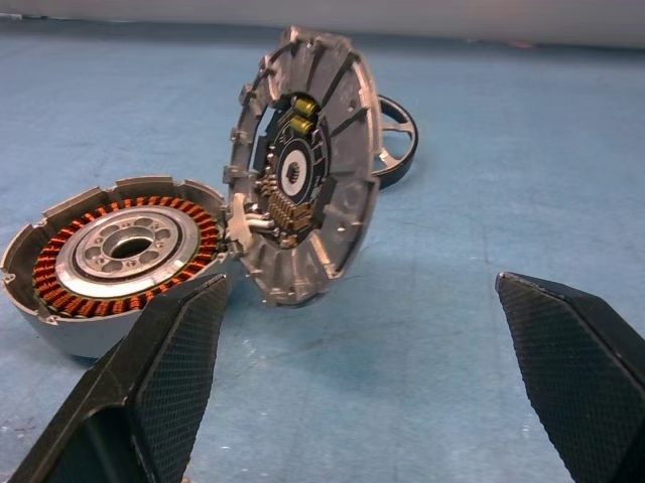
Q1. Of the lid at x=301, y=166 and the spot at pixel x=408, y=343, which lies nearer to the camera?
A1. Should be the lid at x=301, y=166.

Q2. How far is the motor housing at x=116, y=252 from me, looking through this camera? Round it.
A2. That's 19 centimeters.

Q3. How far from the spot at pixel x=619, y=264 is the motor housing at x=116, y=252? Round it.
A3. ~27 centimeters

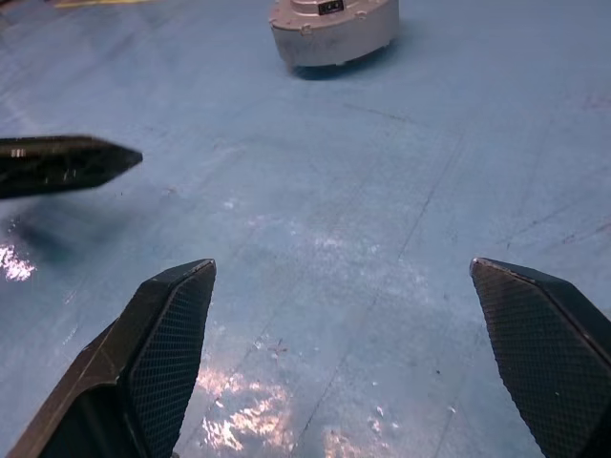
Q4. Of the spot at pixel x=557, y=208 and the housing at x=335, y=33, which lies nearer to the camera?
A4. Should be the spot at pixel x=557, y=208.

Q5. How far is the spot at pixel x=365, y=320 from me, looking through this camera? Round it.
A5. That's 14 centimeters.

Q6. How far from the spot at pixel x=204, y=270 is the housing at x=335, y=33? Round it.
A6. ~22 centimeters

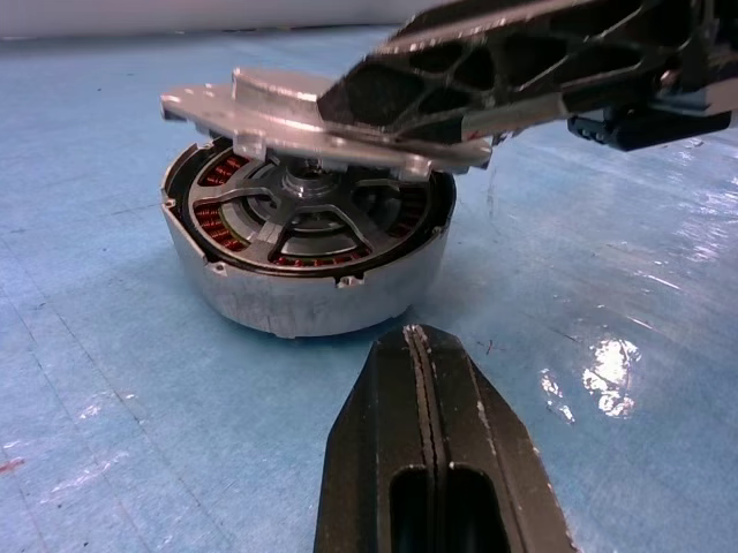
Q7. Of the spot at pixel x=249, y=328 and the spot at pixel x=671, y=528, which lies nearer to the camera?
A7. Should be the spot at pixel x=671, y=528.

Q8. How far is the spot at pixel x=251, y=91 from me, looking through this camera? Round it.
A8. That's 12 centimeters.

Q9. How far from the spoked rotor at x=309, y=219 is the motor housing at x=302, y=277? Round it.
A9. ~2 centimeters

